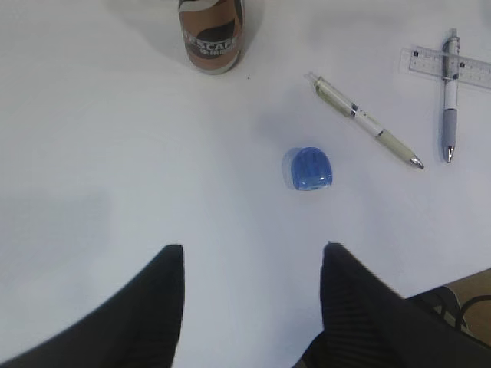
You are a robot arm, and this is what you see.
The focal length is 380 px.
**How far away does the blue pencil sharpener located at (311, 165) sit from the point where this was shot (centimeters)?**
Estimated at 35.7 cm.

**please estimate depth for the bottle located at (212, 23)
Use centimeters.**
Close to 30.2 cm.

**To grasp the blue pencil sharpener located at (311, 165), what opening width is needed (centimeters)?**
The blue pencil sharpener located at (311, 165): about 3.7 cm.

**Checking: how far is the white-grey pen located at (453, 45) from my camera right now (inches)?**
15.7 in or so.

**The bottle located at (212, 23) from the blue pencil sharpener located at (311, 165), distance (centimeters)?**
Approximately 15.3 cm.

